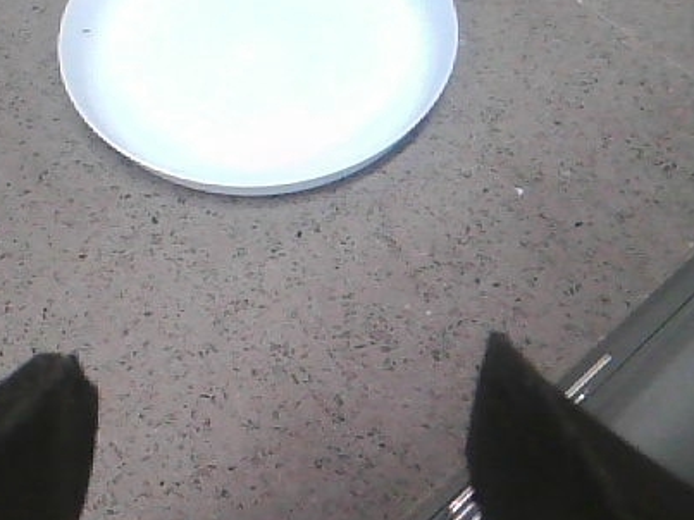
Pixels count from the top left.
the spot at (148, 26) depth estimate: 40cm
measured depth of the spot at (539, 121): 38cm
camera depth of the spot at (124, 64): 39cm
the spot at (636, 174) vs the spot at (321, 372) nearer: The spot at (321, 372)
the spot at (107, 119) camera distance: 36cm
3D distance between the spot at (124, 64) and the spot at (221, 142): 7cm
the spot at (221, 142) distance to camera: 37cm
